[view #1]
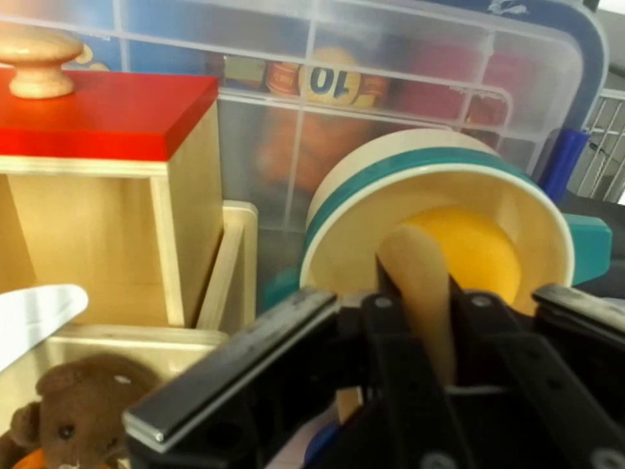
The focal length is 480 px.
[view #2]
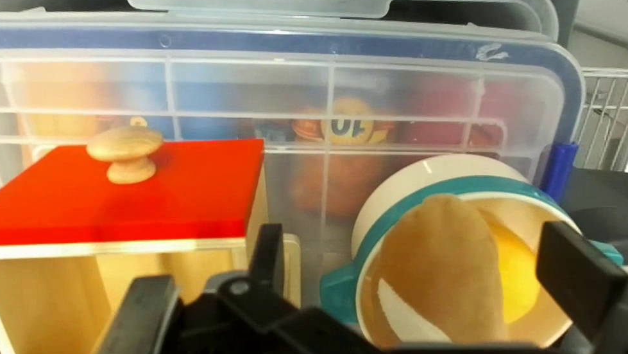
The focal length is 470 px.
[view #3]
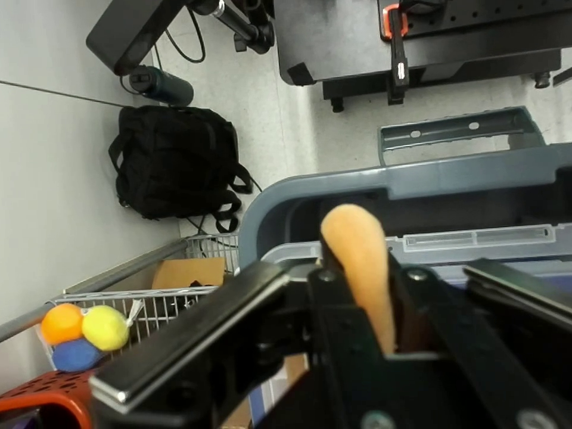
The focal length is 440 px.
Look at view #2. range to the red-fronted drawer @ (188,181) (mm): 222
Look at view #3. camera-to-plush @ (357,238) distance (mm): 150
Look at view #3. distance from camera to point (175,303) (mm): 758
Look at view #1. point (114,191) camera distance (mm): 254
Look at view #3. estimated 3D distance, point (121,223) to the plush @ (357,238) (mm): 1096
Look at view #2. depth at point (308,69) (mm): 258
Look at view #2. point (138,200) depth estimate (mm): 207
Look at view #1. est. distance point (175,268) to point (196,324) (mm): 40
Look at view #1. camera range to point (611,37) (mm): 999
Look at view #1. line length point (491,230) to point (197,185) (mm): 132
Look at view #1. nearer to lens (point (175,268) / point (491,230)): point (175,268)
